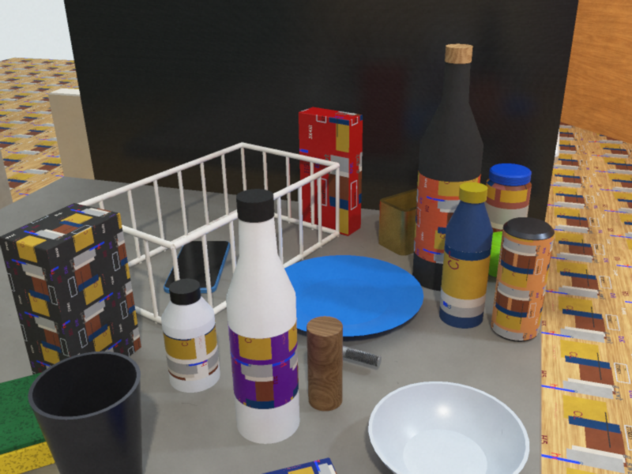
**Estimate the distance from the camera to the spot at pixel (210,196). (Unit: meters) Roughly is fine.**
roughly 1.14 m

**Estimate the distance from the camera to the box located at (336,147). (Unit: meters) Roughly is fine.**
roughly 0.93 m

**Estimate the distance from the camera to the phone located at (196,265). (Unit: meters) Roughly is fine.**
roughly 0.88 m

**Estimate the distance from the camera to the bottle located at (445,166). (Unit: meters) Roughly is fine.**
roughly 0.75 m

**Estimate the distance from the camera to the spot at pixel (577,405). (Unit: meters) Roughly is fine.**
roughly 1.52 m

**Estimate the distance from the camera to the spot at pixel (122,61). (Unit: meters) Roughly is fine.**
roughly 1.22 m

